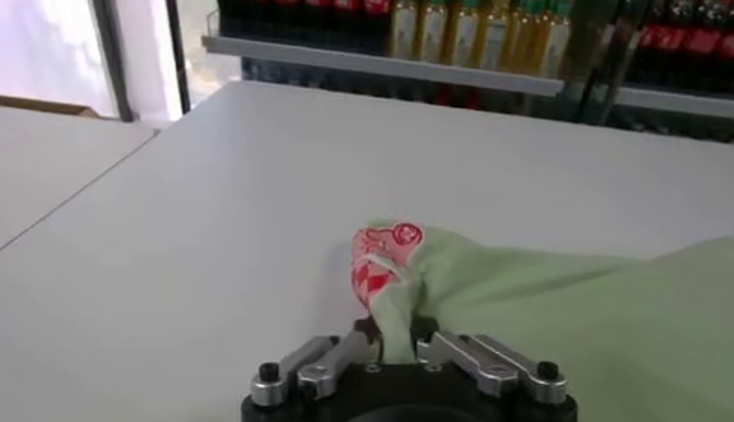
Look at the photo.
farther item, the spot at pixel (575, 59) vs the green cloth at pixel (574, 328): the spot at pixel (575, 59)
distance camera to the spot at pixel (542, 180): 420 mm
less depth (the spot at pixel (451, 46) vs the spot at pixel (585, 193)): the spot at pixel (585, 193)
